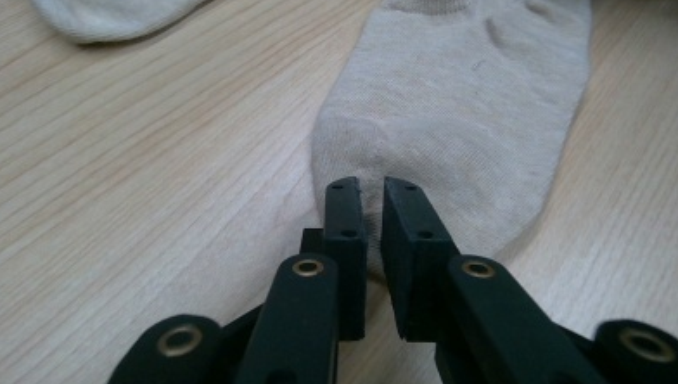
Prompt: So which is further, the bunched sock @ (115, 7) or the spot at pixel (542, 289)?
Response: bunched sock @ (115, 7)

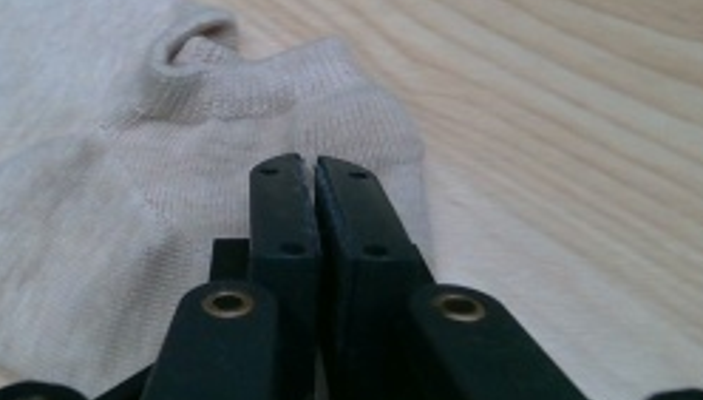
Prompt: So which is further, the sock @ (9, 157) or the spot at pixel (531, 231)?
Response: spot at pixel (531, 231)

